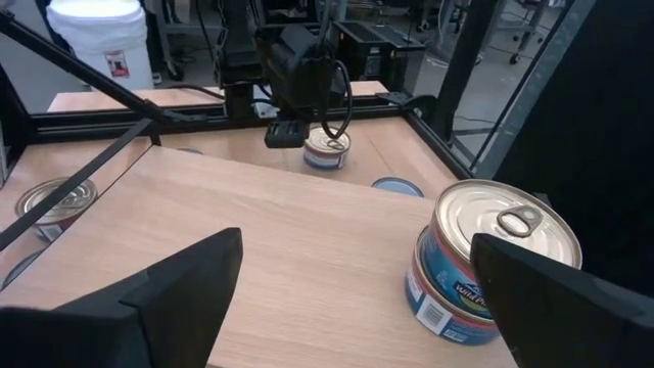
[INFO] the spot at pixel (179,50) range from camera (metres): 2.711
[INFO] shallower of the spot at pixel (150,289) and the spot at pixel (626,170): spot at pixel (150,289)
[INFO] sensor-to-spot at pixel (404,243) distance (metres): 0.288
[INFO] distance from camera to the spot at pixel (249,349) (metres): 0.208
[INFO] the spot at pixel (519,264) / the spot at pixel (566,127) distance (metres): 1.425
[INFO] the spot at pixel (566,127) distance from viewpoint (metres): 1.214
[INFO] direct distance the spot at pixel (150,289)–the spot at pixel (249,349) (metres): 0.167
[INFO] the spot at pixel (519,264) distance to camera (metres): 0.083
